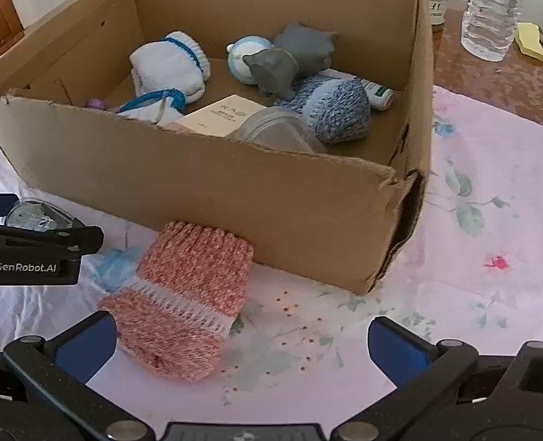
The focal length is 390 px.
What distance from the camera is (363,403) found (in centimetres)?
18.6

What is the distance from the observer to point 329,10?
0.974 ft

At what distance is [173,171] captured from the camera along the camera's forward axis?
0.599 feet

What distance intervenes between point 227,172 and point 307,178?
36 millimetres

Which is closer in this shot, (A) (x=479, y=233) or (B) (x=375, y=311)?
(B) (x=375, y=311)

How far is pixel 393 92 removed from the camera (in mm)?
336

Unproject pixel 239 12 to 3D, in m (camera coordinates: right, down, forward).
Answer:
(-0.027, -0.193, 0.326)

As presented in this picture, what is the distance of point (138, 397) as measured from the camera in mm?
189

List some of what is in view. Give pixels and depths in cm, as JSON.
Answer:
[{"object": "pink knitted sock", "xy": [178, 300], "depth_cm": 18.8}, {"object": "small carton", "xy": [220, 116], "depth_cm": 27.1}, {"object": "blue knitted sock", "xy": [334, 108], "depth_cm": 26.5}, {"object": "tape", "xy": [39, 216], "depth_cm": 25.0}, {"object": "grey toy", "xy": [292, 63], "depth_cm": 28.7}, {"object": "cardboard box", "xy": [205, 187], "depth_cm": 18.5}]

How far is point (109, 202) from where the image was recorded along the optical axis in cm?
24.4

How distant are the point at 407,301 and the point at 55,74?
1.049ft

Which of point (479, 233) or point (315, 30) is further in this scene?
point (315, 30)

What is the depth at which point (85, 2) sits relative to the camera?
0.282m

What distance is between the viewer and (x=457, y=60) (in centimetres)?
38.8

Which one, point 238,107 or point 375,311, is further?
point 238,107

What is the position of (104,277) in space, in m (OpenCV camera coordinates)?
(-0.107, 0.037, 0.235)

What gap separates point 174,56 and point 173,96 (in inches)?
1.90

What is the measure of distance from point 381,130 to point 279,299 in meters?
0.167
